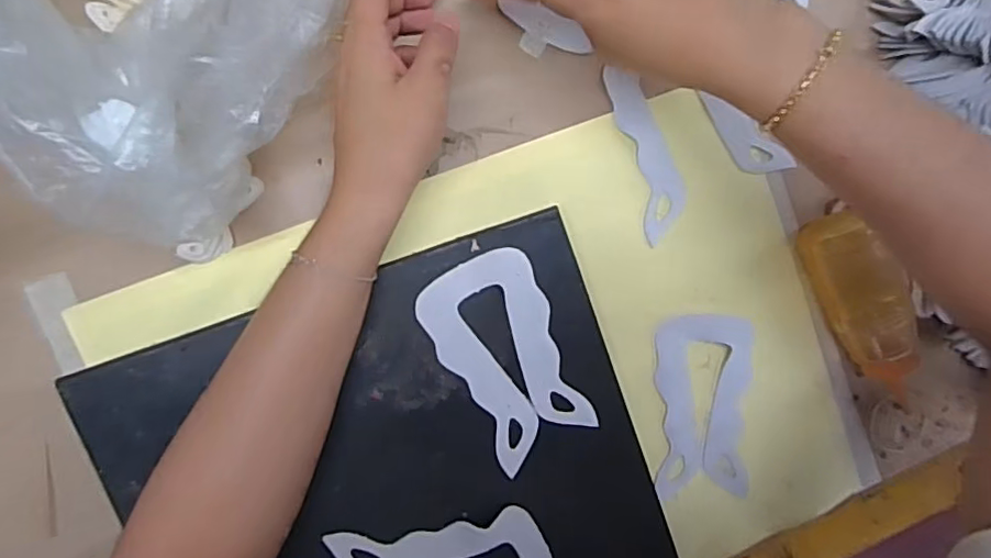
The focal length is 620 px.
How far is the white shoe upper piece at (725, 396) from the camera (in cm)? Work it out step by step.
Opposite edges: (725, 315), (725, 490)
Real size ~ 12.0 cm
Apparent size = 490 - 315 = 175 px
Distance = focal length * real size / apparent size = 620 * 12.0 / 175 = 42.5 cm
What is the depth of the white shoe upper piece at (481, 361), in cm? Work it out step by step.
Opposite edges: (428, 283), (524, 462)
Real size ~ 12.3 cm
Apparent size = sqrt((524 - 428)**2 + (462 - 283)**2) = 203 px
Distance = focal length * real size / apparent size = 620 * 12.3 / 203 = 37.6 cm
